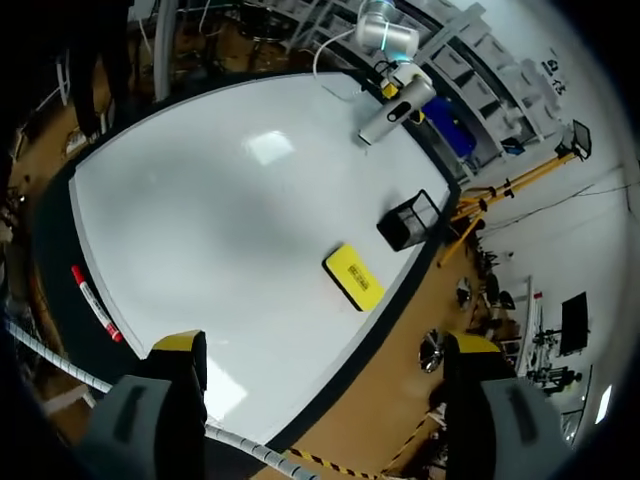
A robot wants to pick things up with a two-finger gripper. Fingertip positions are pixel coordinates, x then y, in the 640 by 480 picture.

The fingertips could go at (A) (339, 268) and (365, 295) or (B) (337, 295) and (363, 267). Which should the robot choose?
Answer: B

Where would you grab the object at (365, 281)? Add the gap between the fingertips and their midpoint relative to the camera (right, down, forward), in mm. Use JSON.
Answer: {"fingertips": [[339, 304], [368, 267]], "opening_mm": 88, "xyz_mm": [49, 66, 342]}

